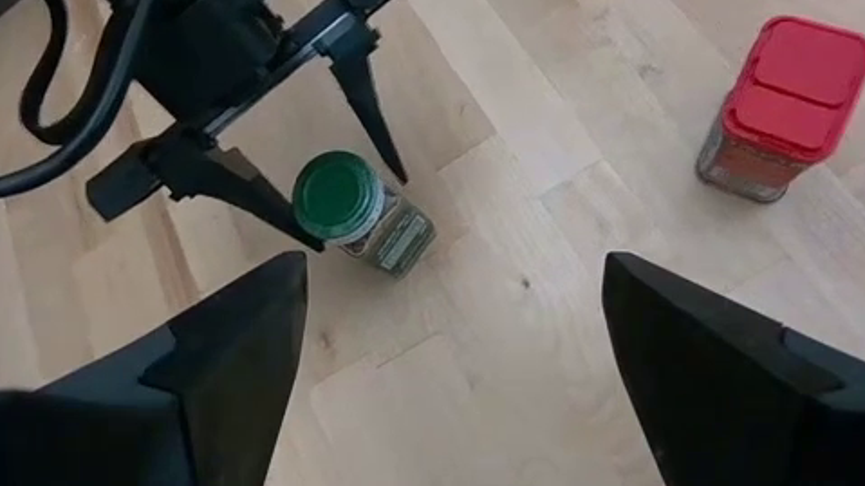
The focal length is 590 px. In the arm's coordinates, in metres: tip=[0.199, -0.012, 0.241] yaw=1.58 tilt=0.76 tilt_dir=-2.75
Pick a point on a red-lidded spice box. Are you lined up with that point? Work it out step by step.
Red-lidded spice box: at (784, 116)
Where the gripper would land, going straight down: (563, 339)
Gap right in the image ≈ 0.110 m
Gap up in the image ≈ 0.090 m
Image right, in the arm's axes = (cos(yaw), sin(yaw)) = (cos(1.58), sin(1.58)) = (-0.009, 1.000)
Image up, in the arm's axes = (-sin(yaw), cos(yaw)) = (-1.000, -0.009)
Move = gap right · image right + gap up · image up = 0.110 · (-0.009, 1.000) + 0.090 · (-1.000, -0.009) = (-0.091, 0.109) m
Goal = tip + move = (0.199, -0.012) + (-0.091, 0.109) = (0.108, 0.097) m
Distance to move = √((-0.091)² + 0.109²) = 0.142 m
Lined up (within 0.02 m)? 0.142 ≥ 0.02, so no
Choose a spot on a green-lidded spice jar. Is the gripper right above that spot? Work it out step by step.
Green-lidded spice jar: at (351, 208)
Where the gripper would land, going straight down: (563, 339)
Gap right in the image ≈ -0.084 m
Gap up in the image ≈ 0.056 m
Image right, in the arm's axes = (cos(yaw), sin(yaw)) = (cos(1.58), sin(1.58)) = (-0.009, 1.000)
Image up, in the arm's axes = (-sin(yaw), cos(yaw)) = (-1.000, -0.009)
Move = gap right · image right + gap up · image up = -0.084 · (-0.009, 1.000) + 0.056 · (-1.000, -0.009) = (-0.055, -0.085) m
Goal = tip + move = (0.199, -0.012) + (-0.055, -0.085) = (0.144, -0.097) m
Distance to move = √((-0.055)² + (-0.085)²) = 0.101 m
Lined up (within 0.02 m)? 0.101 ≥ 0.02, so no
